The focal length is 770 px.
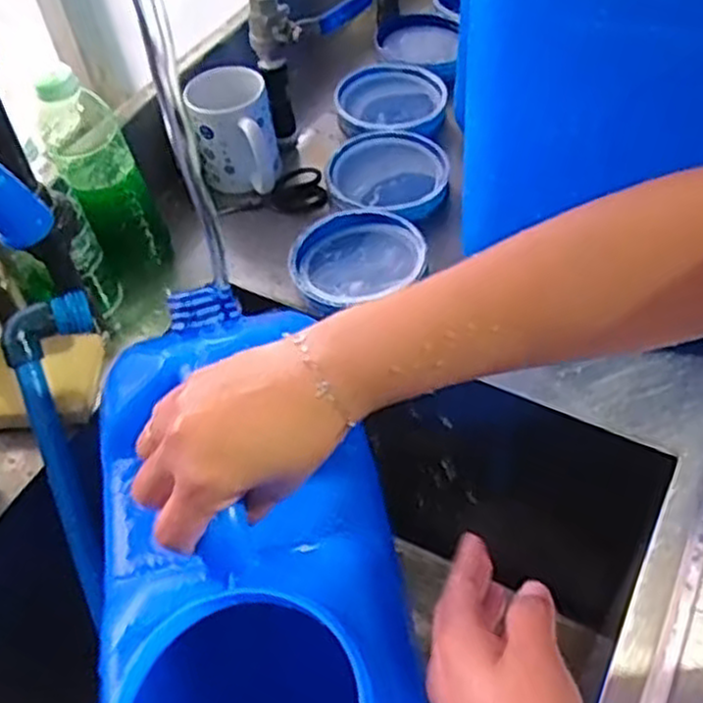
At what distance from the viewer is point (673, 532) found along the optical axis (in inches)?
20.82

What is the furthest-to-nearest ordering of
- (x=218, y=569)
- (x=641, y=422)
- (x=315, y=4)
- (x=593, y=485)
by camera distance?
1. (x=315, y=4)
2. (x=593, y=485)
3. (x=641, y=422)
4. (x=218, y=569)

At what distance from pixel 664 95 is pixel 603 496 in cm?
45.8

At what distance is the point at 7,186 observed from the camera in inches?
10.53

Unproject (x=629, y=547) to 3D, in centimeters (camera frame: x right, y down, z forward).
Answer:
(29.2, 20.5, 81.0)

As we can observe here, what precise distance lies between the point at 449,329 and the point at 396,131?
19.32 inches

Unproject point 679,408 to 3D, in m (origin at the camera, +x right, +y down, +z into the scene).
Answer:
(0.255, 0.044, 0.598)

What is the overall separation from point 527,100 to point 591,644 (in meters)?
0.58

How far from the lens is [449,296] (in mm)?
355

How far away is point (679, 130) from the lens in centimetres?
49.6

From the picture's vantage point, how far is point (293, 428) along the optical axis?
36.6cm

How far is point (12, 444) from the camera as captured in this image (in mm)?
620

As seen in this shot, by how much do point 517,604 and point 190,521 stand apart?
0.15 m

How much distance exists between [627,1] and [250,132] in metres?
0.38

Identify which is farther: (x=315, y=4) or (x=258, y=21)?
(x=315, y=4)

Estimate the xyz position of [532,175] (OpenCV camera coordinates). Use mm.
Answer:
(134, -130, 566)

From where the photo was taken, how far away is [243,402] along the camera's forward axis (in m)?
0.36

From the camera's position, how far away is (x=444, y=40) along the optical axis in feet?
3.01

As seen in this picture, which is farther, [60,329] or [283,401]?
[60,329]

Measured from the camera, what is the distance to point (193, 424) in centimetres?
36.1

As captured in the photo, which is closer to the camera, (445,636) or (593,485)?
(445,636)

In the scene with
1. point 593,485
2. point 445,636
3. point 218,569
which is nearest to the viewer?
point 445,636

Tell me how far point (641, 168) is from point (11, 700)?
0.81 metres
